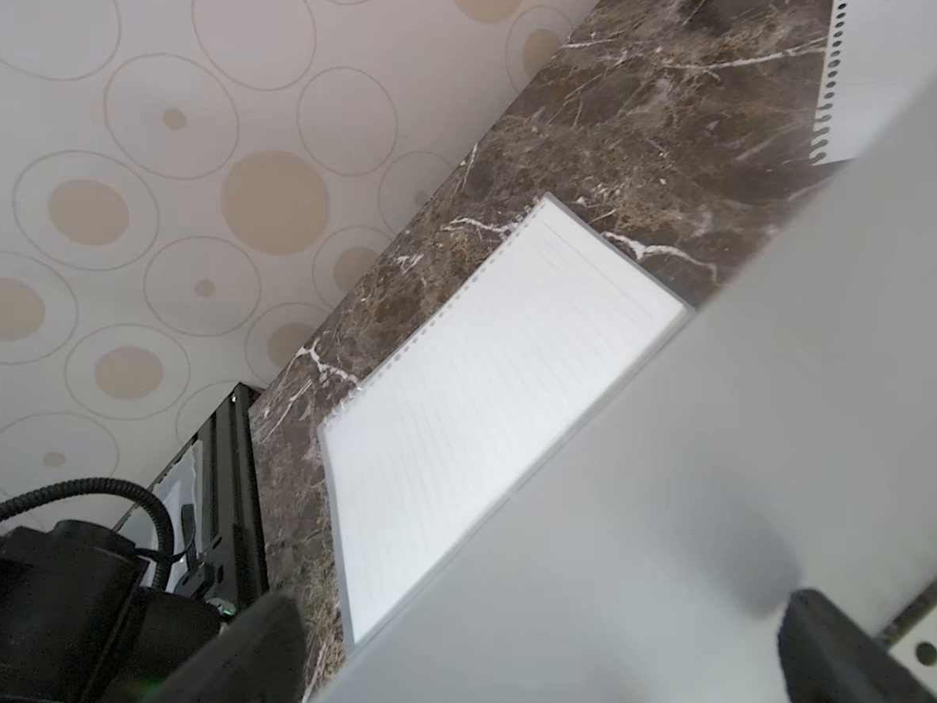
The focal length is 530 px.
* **gripper tip distance to the lined notebook at (556, 315):** 25.7 centimeters.
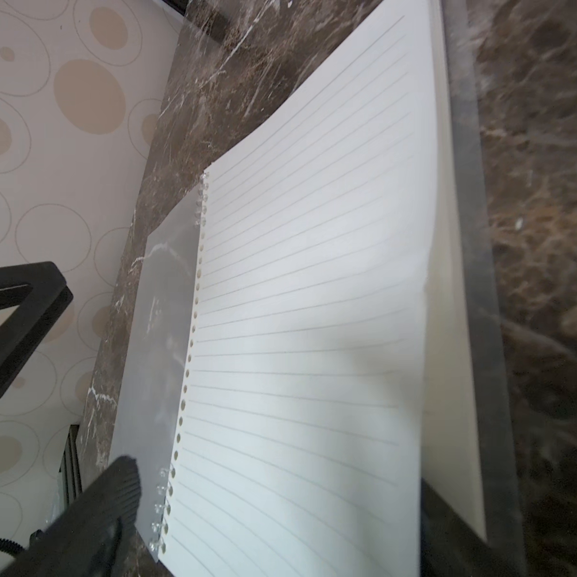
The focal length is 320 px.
* **gripper tip distance to the notebook:** 4.5 centimeters.
